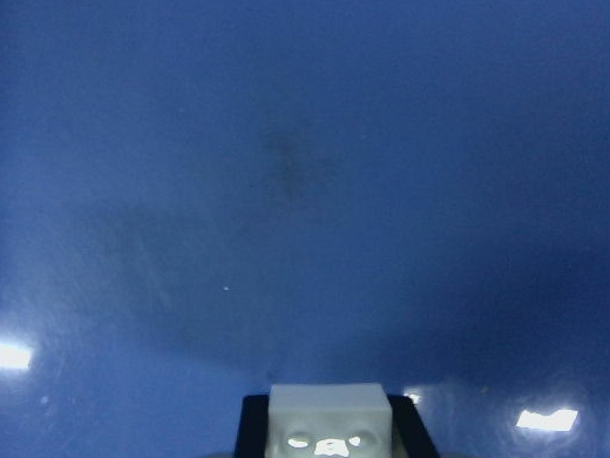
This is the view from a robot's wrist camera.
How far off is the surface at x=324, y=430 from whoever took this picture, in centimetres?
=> 13.2 cm
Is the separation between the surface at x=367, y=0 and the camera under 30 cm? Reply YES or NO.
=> YES
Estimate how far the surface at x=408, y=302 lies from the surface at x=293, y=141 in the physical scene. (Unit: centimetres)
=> 6.2 cm
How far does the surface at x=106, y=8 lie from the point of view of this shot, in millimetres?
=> 173 mm
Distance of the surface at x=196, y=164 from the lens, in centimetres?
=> 17.4 cm
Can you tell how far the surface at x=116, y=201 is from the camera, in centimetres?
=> 17.7 cm
